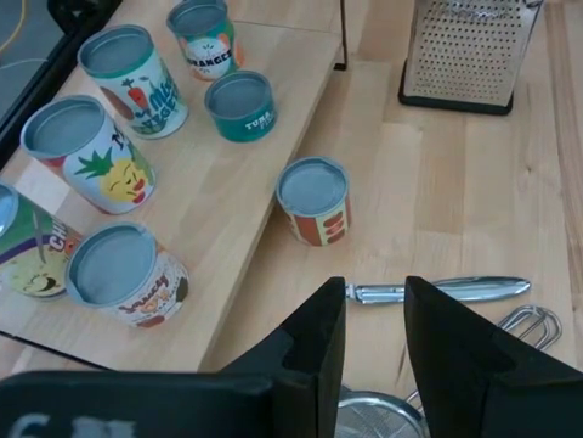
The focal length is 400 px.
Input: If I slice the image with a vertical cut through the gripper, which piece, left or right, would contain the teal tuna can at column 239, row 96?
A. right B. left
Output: B
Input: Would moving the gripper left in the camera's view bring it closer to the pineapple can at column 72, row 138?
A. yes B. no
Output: A
